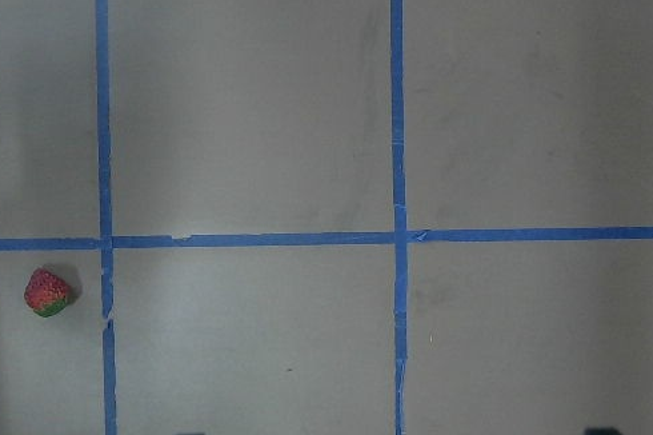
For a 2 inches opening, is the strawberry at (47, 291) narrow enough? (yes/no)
Yes.

